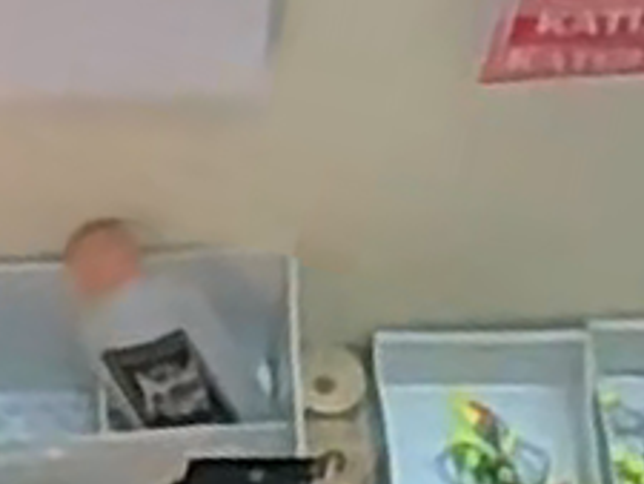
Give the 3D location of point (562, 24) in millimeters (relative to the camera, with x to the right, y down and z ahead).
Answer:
(72, -65, 646)

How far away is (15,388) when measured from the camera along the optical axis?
2.718 ft

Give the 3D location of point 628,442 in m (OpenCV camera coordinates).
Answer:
(0.120, 0.079, 0.841)

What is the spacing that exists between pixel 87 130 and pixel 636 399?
0.918 ft

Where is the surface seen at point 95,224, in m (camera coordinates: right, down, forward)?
(-0.079, -0.006, 0.745)

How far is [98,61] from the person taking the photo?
2.135 ft

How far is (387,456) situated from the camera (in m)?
0.818

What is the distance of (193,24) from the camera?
25.11 inches

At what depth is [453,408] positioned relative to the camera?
0.841 meters

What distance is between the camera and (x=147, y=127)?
68.2 cm

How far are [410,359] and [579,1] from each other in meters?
0.231

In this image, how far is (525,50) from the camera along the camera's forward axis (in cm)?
66.2

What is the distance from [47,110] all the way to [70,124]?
0.011 m

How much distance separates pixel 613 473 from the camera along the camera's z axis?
2.688 feet

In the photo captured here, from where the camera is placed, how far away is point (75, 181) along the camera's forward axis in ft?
2.323

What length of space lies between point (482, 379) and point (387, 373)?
3.7 cm
